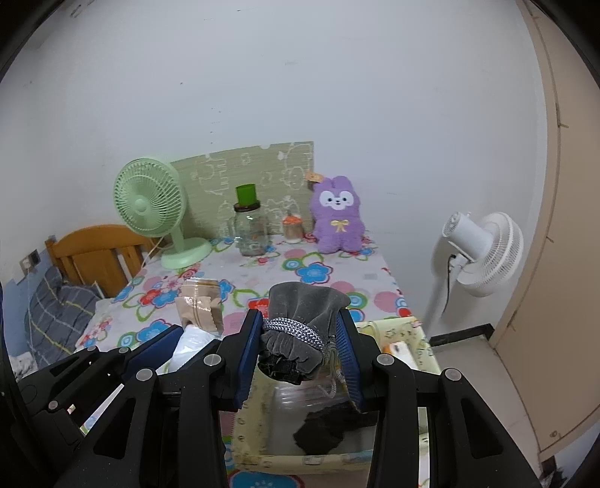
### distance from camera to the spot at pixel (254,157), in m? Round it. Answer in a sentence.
Along the camera's viewing axis, the spot at pixel (254,157) is 0.63 m out.

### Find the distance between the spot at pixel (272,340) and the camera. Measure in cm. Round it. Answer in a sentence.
The z-distance from the camera to the spot at pixel (272,340) is 11 cm.

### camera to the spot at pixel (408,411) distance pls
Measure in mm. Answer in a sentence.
The estimated depth of the spot at pixel (408,411) from the camera is 51 mm.

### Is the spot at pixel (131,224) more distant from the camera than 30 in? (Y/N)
N

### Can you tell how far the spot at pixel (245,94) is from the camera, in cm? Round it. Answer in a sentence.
The spot at pixel (245,94) is at a depth of 53 cm.

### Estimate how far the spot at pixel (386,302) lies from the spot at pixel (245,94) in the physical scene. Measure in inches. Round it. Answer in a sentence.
A straight line from the spot at pixel (245,94) to the spot at pixel (386,302) would be 26 in long.

